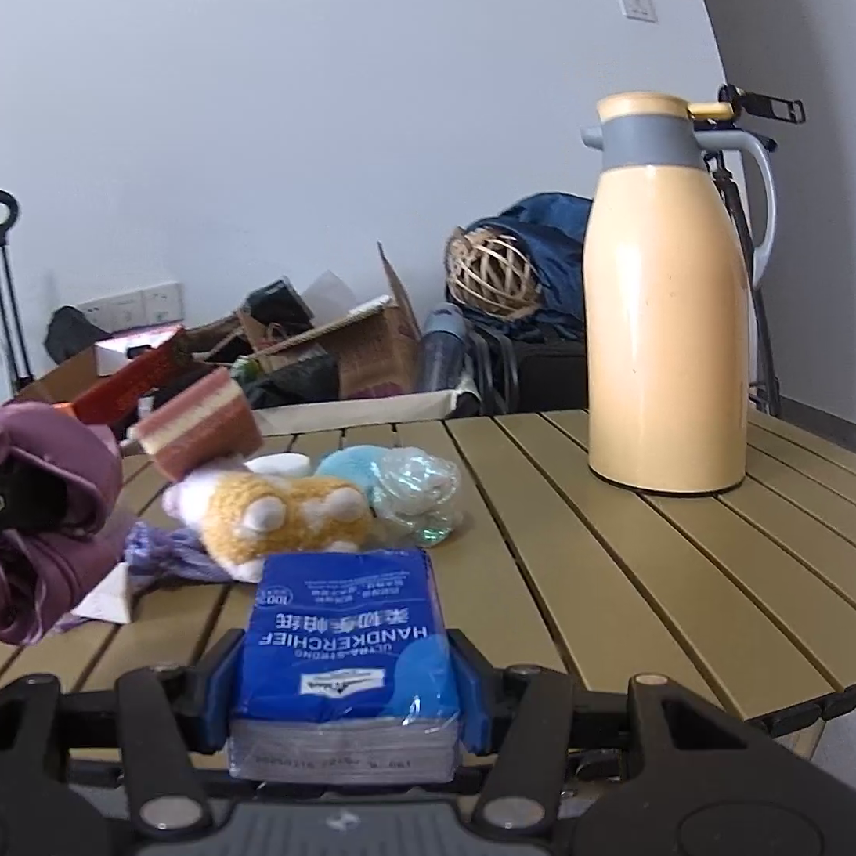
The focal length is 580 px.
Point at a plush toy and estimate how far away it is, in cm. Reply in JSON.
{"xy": [245, 518], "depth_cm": 31.8}
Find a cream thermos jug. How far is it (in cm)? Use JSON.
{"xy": [662, 259], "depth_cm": 34.7}
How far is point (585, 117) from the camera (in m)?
1.036
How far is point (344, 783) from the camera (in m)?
0.115
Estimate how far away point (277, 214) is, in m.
1.148
